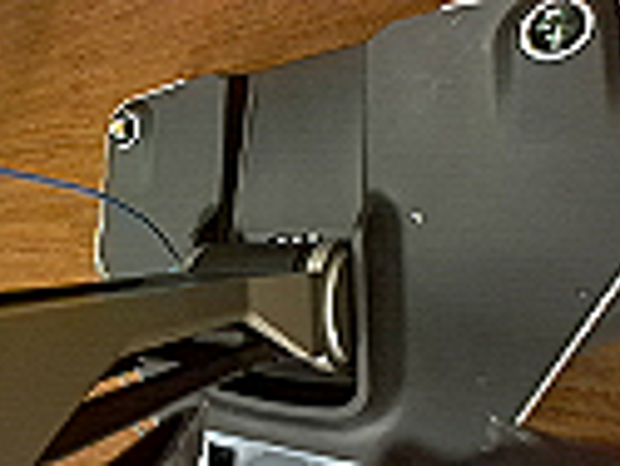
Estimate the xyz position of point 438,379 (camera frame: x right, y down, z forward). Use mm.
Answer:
(117, 134, 419)

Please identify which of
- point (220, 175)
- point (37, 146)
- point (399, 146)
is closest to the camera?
point (399, 146)

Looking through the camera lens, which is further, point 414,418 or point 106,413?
point 414,418

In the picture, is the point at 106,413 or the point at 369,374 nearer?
the point at 106,413

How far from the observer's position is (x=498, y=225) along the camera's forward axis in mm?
420

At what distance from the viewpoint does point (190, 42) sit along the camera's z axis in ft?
2.849

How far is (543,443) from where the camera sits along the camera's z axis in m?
0.101

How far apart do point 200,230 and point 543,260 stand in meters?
0.372

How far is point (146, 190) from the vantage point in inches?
24.49

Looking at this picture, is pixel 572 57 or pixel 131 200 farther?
pixel 131 200

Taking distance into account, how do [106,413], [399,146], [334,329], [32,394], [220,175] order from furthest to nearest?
[220,175] > [399,146] > [334,329] > [106,413] > [32,394]

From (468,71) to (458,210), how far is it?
0.447 ft

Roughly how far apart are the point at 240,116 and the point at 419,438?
17.18 inches

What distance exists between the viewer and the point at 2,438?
0.156m

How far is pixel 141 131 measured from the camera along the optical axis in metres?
0.634

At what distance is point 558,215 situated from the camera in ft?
1.320

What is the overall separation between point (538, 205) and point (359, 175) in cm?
18.2

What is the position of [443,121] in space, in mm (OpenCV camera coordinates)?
(130, -110, 450)

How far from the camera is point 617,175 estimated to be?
15.25 inches

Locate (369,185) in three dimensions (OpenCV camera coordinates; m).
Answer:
(0.061, -0.049, 0.470)

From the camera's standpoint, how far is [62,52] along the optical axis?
40.72 inches

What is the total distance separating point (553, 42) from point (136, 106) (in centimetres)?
52.5

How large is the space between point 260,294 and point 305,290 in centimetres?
5.1
